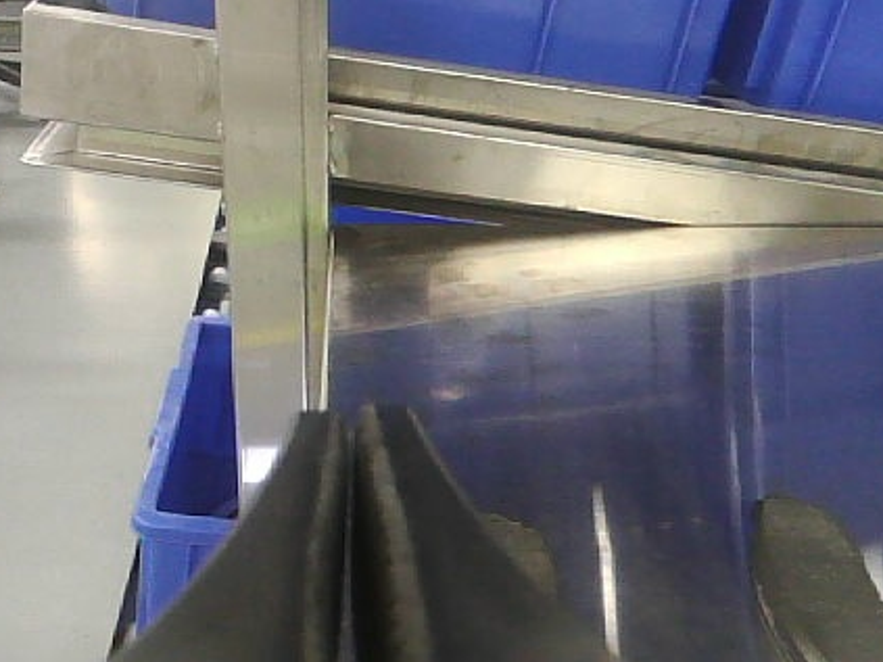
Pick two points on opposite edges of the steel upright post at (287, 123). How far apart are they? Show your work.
Actual size ≈ 6.2 cm
Opposite edges: (222, 124), (326, 123)
Size in the image = sqrt((326 - 222)^2 + (124 - 123)^2) = 104 px
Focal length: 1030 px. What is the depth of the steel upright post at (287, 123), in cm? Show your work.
Depth = focal length * actual size / size in the image = 1030 * 6.2 / 104 = 61.4 cm
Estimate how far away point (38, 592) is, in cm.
147.0
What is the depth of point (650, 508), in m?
0.387
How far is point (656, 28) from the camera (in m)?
0.740
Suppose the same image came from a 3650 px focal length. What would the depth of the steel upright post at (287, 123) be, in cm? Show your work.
Depth = focal length * actual size / size in the image = 3650 * 6.2 / 104 = 217.6 cm
